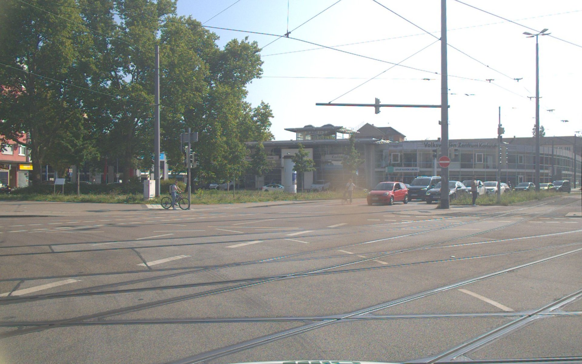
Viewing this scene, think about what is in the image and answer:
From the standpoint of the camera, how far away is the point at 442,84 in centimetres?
2650

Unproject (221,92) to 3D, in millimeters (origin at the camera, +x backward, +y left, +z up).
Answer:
(-48232, 7355, 8172)

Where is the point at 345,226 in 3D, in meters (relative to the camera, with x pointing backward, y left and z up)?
(-16.44, -1.67, -1.50)

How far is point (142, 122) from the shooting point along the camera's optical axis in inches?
1752

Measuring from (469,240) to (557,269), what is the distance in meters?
4.10

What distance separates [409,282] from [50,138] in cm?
4510

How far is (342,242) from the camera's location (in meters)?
12.0

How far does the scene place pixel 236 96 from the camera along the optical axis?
5502 centimetres

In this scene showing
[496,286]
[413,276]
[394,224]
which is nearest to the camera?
[496,286]

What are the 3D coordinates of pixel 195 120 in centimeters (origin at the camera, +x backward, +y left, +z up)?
(-5994, 1228, 678)

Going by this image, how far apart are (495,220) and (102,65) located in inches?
1369

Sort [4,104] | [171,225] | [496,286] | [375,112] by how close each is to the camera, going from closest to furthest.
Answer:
1. [496,286]
2. [171,225]
3. [375,112]
4. [4,104]

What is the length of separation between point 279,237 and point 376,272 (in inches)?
210

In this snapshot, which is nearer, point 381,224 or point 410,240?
point 410,240

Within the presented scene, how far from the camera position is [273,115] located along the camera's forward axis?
56.5 metres

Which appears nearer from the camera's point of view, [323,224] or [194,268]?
[194,268]

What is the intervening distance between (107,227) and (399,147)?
6447 cm

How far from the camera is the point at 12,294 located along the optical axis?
6724mm

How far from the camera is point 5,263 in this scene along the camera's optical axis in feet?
28.7

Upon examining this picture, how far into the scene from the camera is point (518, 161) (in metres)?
79.1

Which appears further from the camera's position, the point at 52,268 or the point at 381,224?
the point at 381,224

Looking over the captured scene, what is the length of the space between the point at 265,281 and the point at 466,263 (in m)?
3.93

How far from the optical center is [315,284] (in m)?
7.19
